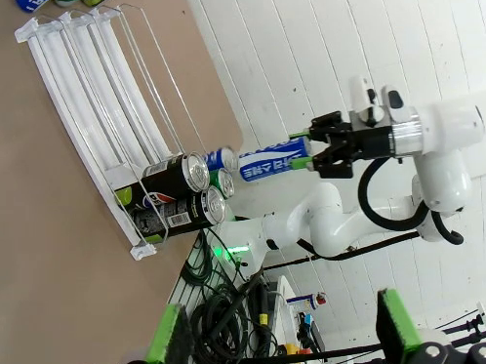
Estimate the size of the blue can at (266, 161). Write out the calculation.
Physical size ≈ 12.9 cm
Endpoints: (240, 170), (309, 149)
Apparent size = √((309 − 240)² + (170 − 149)²) = 72 px
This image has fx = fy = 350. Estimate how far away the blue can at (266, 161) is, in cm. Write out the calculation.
Distance = focal length × physical size ÷ apparent size = 350 × 12.9 ÷ 72 = 62.7 cm
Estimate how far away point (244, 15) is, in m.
1.769
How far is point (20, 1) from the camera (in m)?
0.318
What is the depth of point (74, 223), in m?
0.391
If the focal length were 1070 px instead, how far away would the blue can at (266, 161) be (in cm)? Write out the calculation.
Distance = focal length × physical size ÷ apparent size = 1070 × 12.9 ÷ 72 = 191.7 cm
